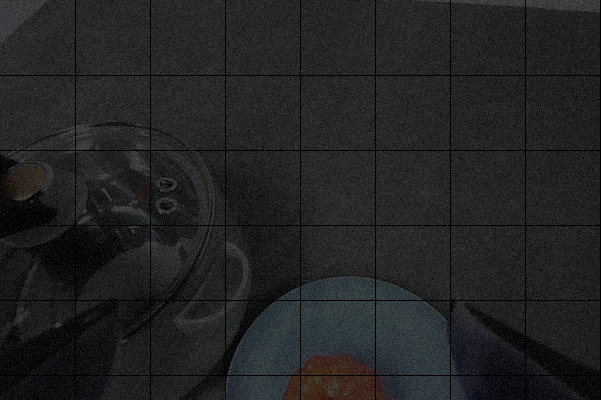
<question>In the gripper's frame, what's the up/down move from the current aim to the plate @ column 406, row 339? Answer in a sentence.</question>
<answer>In the eye-in-hand camera, the up/down gap between the gripper's aim and the plate @ column 406, row 339 is 176mm down.</answer>
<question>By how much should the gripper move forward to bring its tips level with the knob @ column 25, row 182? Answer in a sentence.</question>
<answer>In the gripper's forward direction, the gap from the tips to the knob @ column 25, row 182 measures 210mm.</answer>
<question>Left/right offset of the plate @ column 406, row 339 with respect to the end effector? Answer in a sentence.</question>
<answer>The lateral offset of the plate @ column 406, row 339 from the gripper fingertips is 105mm to the right.</answer>
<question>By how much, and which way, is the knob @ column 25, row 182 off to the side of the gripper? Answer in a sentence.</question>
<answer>Seen from the wrist camera, the knob @ column 25, row 182 is offset from the fingertips by 180mm to the left.</answer>
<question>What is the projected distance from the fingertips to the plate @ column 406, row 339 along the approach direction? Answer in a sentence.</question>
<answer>The plate @ column 406, row 339 lies ahead of the gripper tips, along the gripper axis, by 236mm.</answer>
